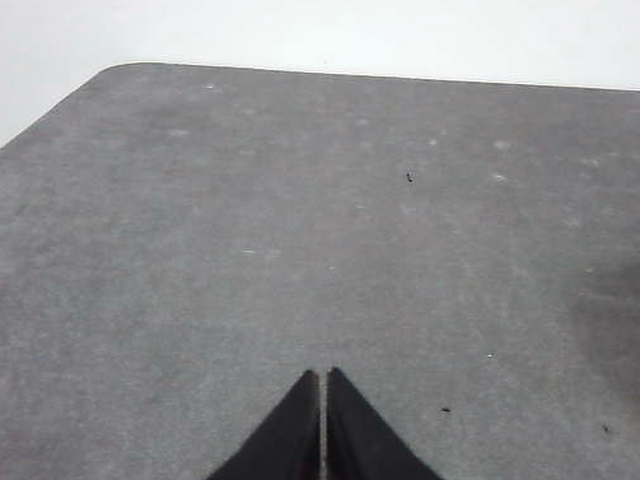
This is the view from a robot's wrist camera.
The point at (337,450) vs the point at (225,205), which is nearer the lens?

Closer: the point at (337,450)

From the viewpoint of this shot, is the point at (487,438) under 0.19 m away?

No

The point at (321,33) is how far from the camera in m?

Roughly 0.679 m.

